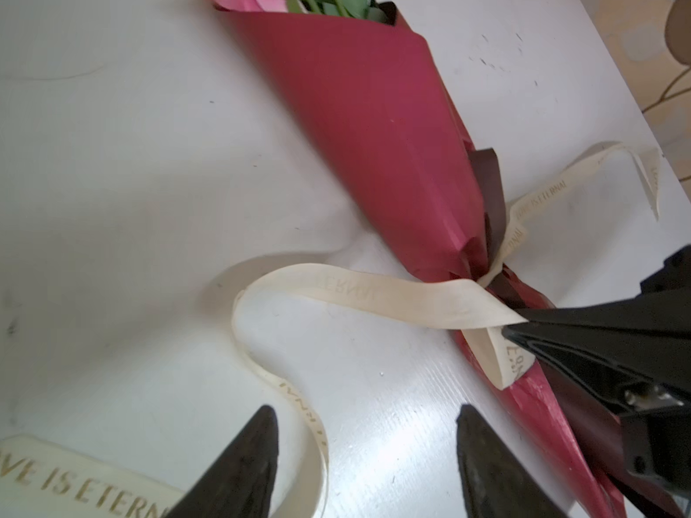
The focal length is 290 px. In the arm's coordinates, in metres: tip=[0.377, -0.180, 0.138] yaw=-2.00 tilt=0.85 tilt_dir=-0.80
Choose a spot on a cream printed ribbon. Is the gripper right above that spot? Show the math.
Cream printed ribbon: at (454, 304)
Where the gripper would land: (298, 387)
Error right in the picture ≈ 0.062 m
Error up in the picture ≈ 0.043 m
Picture right, in the arm's axes = (cos(yaw), sin(yaw)) = (cos(-2.00), sin(-2.00)) = (-0.416, -0.909)
Picture up, in the arm's axes = (-sin(yaw), cos(yaw)) = (0.909, -0.416)
Move = error right · picture right + error up · picture up = 0.062 · (-0.416, -0.909) + 0.043 · (0.909, -0.416) = (0.013, -0.074) m
New position = tip + move = (0.377, -0.180) + (0.013, -0.074) = (0.390, -0.254) m
Distance to move = √(0.013² + (-0.074)²) = 0.075 m
Lined up (within 0.02 m)? 0.075 ≥ 0.02, so no
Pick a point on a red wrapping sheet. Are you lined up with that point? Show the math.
Red wrapping sheet: at (351, 72)
Where the gripper would land: (298, 387)
Error right in the picture ≈ 0.006 m
Error up in the picture ≈ 0.175 m
Picture right, in the arm's axes = (cos(yaw), sin(yaw)) = (cos(-2.00), sin(-2.00)) = (-0.416, -0.909)
Picture up, in the arm's axes = (-sin(yaw), cos(yaw)) = (0.909, -0.416)
Move = error right · picture right + error up · picture up = 0.006 · (-0.416, -0.909) + 0.175 · (0.909, -0.416) = (0.157, -0.078) m
New position = tip + move = (0.377, -0.180) + (0.157, -0.078) = (0.534, -0.258) m
Distance to move = √(0.157² + (-0.078)²) = 0.175 m
Lined up (within 0.02 m)? 0.175 ≥ 0.02, so no
